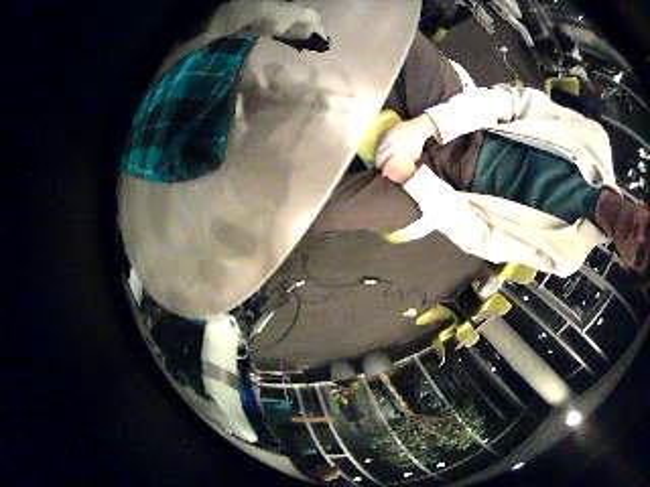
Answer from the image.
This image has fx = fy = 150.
- distance from camera to the spot at pixel (382, 224): 416 mm
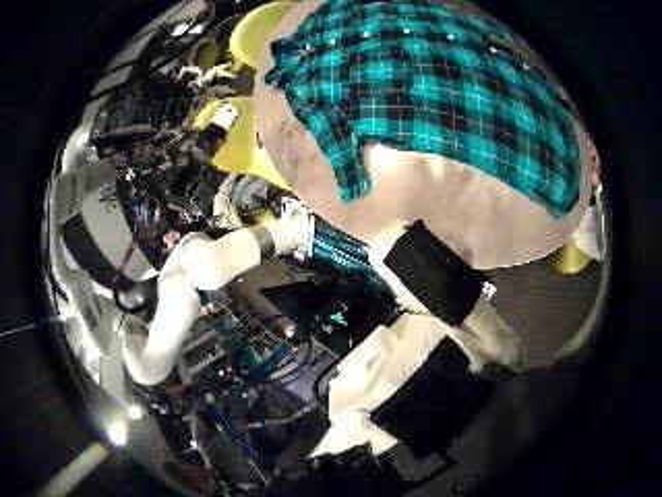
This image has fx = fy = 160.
- distance from camera to the spot at pixel (466, 253): 192 mm
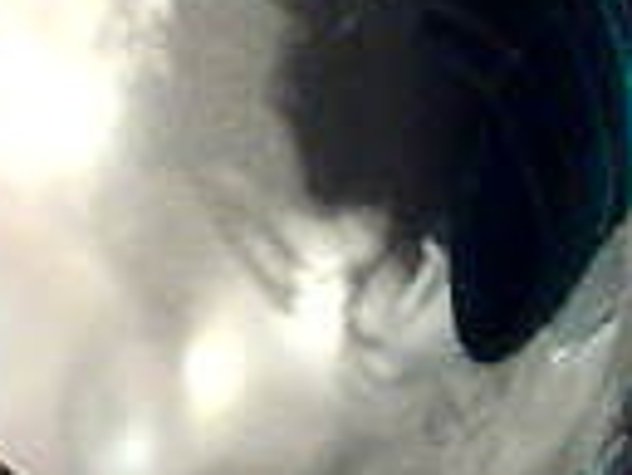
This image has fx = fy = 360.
- distance from camera to the spot at pixel (262, 379): 126 mm
